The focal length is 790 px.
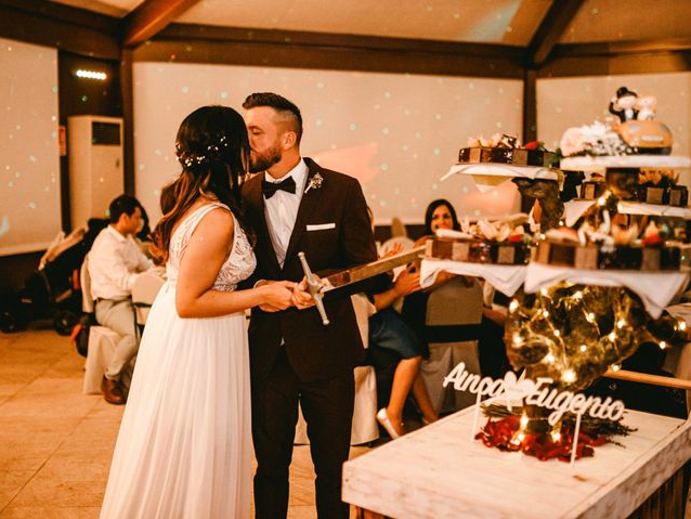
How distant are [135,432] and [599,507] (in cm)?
140

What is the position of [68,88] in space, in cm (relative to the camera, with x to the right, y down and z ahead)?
(-304, -188, 870)

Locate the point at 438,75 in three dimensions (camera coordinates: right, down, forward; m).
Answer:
(1.21, -2.41, 10.35)

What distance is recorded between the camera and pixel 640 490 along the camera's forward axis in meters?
2.04

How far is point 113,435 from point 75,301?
334 centimetres

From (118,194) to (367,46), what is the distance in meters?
3.59

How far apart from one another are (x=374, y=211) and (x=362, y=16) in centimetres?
239

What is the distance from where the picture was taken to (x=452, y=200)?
1045 cm

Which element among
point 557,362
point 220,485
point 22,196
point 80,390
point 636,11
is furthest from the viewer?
point 636,11

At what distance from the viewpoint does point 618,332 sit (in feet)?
6.65

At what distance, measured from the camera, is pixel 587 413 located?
234 centimetres

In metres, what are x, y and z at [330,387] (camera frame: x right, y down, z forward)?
(-0.05, 0.42, 2.61)

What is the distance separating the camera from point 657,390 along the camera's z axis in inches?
160

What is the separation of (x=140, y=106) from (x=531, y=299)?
309 inches

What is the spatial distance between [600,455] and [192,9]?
802 cm

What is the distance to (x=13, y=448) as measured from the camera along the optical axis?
170 inches

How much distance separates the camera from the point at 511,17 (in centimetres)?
1002

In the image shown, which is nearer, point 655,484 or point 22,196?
point 655,484

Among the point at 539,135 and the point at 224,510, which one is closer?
the point at 224,510

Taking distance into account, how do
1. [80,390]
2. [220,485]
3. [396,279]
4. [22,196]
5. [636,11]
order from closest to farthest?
1. [220,485]
2. [396,279]
3. [80,390]
4. [22,196]
5. [636,11]

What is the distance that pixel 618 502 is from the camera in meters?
1.92

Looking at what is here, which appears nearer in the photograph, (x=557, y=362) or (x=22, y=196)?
(x=557, y=362)

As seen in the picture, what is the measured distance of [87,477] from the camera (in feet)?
12.8
